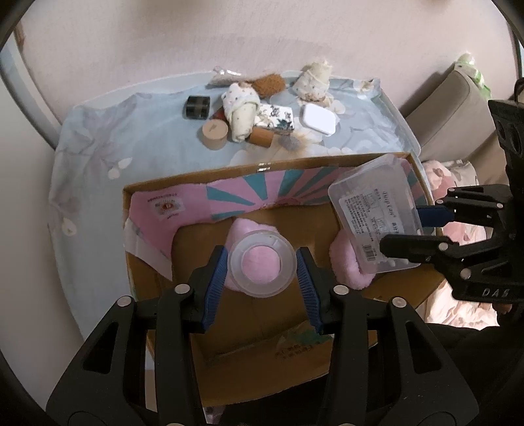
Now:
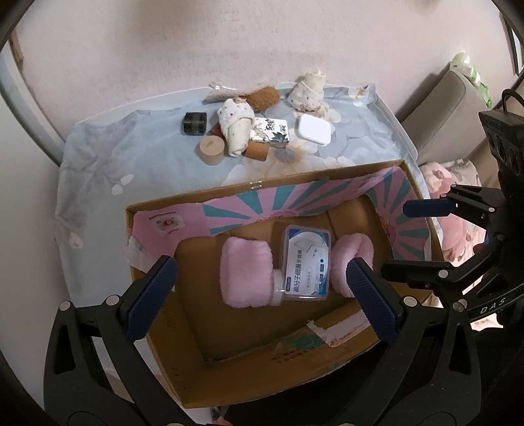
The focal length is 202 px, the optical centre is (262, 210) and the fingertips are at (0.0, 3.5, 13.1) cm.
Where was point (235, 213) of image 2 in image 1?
[239, 198]
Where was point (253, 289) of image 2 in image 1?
[257, 279]
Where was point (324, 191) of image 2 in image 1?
[331, 179]
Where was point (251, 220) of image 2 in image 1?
[255, 206]
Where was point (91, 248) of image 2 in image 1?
[85, 235]
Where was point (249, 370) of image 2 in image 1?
[251, 365]
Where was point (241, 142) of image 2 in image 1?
[246, 127]
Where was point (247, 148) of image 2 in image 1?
[251, 134]
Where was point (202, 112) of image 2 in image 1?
[205, 96]
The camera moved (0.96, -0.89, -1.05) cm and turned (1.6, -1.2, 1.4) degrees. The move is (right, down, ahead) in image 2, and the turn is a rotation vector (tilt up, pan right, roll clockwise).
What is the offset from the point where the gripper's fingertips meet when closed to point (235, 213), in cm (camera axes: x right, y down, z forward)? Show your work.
Same point in image 1: (239, 198)
Lens distortion: small
Corrected for the turn = (239, 198) rotated by (-1.6, 1.2, -1.4) degrees = (243, 204)
Shift in y = 204 - 213 = -9 px, too small to triangulate
Depth ≈ 20.7 cm
Right of the camera = (x - centre x) × depth / focal length = (235 - 262) × 20.7 / 202 = -2.8 cm
Down from the camera = (y - centre y) × depth / focal length = (213 - 210) × 20.7 / 202 = 0.3 cm
Offset = (right, down, depth) - fingertips = (-2.8, 0.3, 20.7) - (0.0, 3.5, 13.1) = (-2.8, -3.2, 7.6) cm
Would closing now pinch that exact spot? no
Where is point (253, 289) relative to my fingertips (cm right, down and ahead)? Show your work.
Same point in image 1: (257, 279)
Lens distortion: small
Corrected for the turn = (257, 279) rotated by (-1.6, 1.2, -1.4) degrees = (263, 285)
Shift in x = 263 - 253 = 10 px
Pixels from centre = 263 - 262 = 1 px
Depth = (focal length × move right - pixels from centre × move ahead) / shift = (202 × 0.96 - 1 × (-1.05)) / 10 = (193.92 - (-1.05)) / 10 = 194.97 / 10 = 19.5 cm
Right of the camera ≈ -0.9 cm
Down from the camera ≈ 8.0 cm
Offset = (right, down, depth) - fingertips = (-0.9, 8.0, 19.5) - (0.0, 3.5, 13.1) = (-0.9, 4.5, 6.4) cm
Would closing now pinch that exact spot? no
